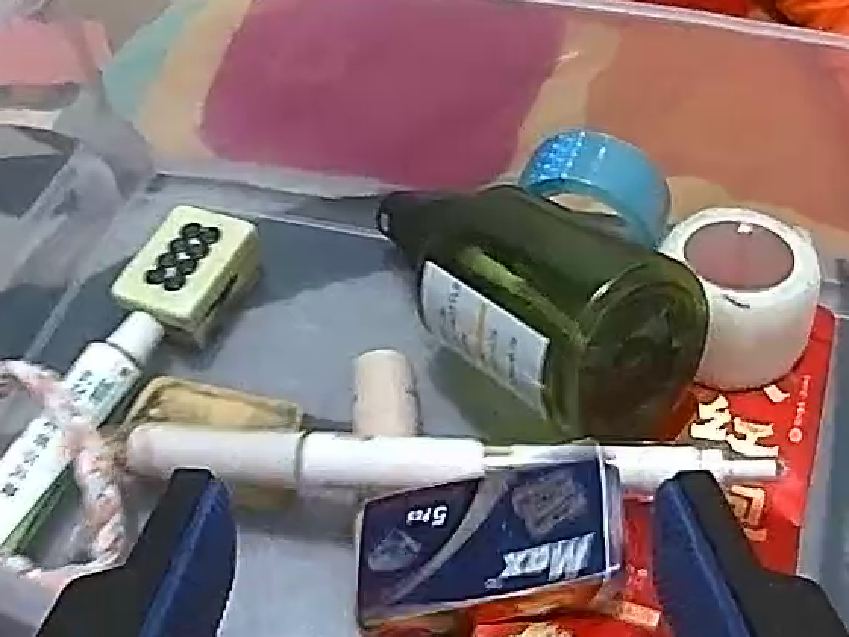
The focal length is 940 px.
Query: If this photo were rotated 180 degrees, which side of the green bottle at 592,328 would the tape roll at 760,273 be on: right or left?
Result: left
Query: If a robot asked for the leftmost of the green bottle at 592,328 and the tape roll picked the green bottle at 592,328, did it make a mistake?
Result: no
